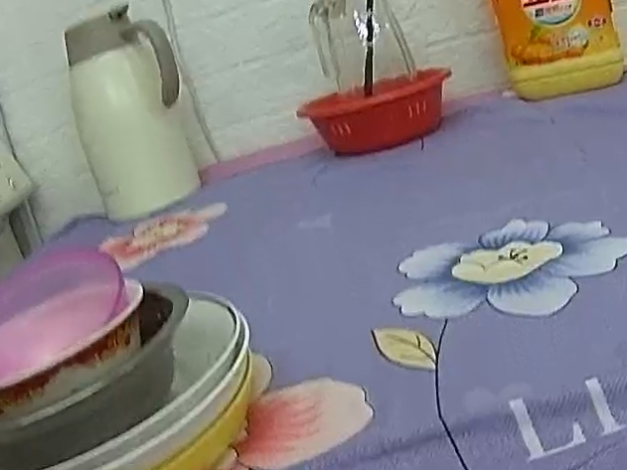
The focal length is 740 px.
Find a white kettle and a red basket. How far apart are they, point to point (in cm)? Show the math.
White kettle: pixel (119, 65), depth ≈ 81.9 cm
Red basket: pixel (401, 109), depth ≈ 79.1 cm
Difference in the image plane ≈ 35.0 cm
Depth difference = 81.9 - 79.1 = 2.8 cm
Straight-line distance = √(difference in the image plane² + depth difference²) = √(35.0² + 2.8²) = 35.1 cm
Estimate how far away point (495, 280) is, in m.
0.416
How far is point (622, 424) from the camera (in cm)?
26.1
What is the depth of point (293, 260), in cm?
54.1
